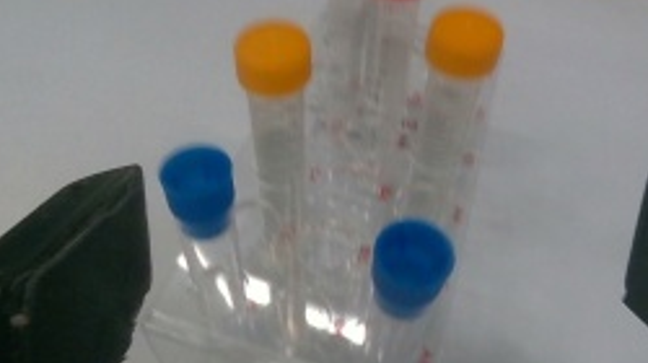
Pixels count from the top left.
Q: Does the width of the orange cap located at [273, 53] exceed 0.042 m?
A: No
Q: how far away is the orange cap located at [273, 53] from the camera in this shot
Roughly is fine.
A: About 0.15 m.
